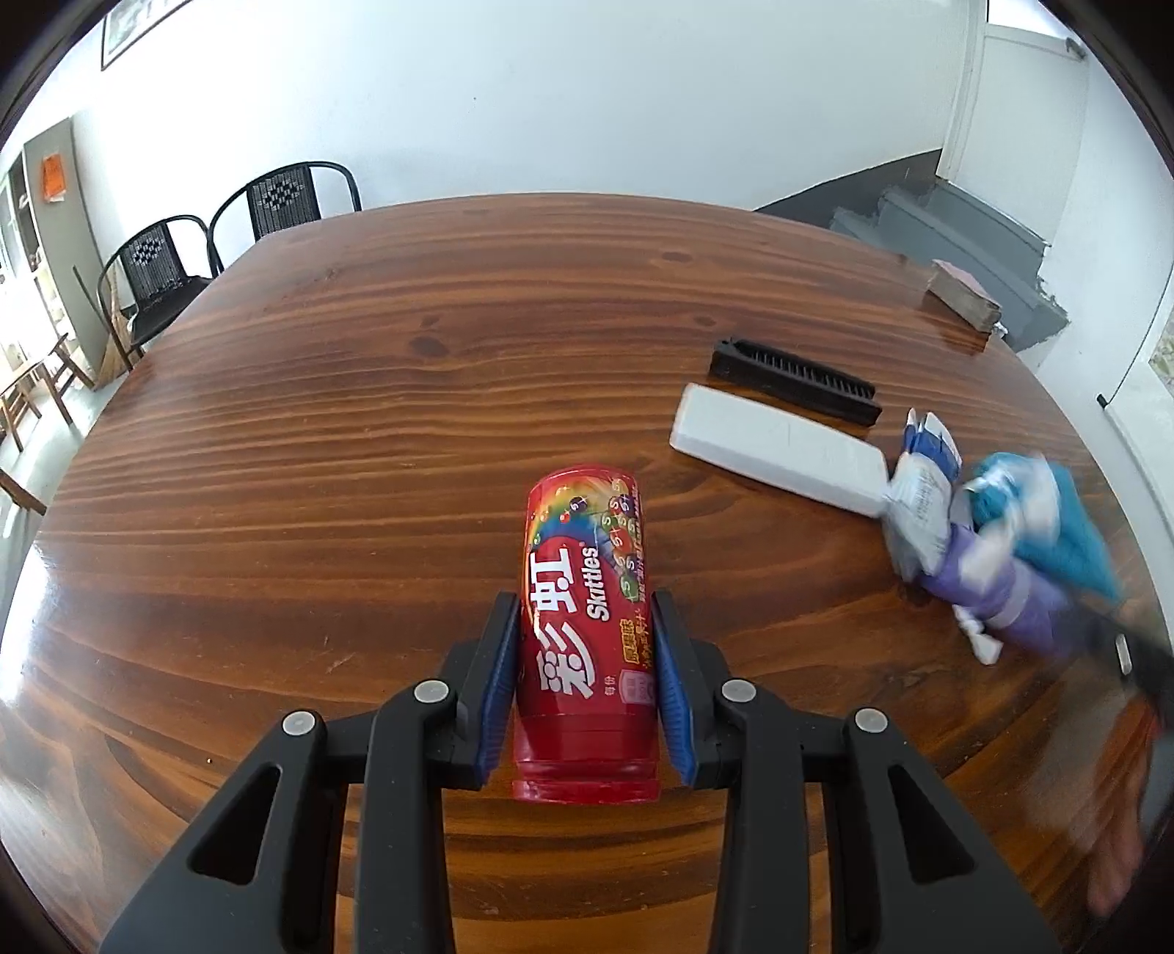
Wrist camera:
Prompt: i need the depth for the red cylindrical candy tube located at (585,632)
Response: 0.099 m

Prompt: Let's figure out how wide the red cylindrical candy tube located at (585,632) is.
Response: 0.031 m

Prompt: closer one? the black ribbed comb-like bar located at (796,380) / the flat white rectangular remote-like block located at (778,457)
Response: the flat white rectangular remote-like block

